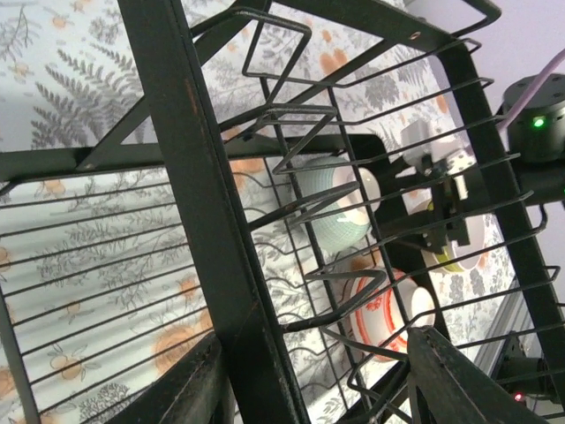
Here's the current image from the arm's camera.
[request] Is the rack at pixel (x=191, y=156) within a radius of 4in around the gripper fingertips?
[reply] Yes
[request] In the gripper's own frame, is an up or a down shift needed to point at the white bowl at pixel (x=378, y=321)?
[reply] Down
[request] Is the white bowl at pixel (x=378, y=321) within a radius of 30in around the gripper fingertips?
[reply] Yes
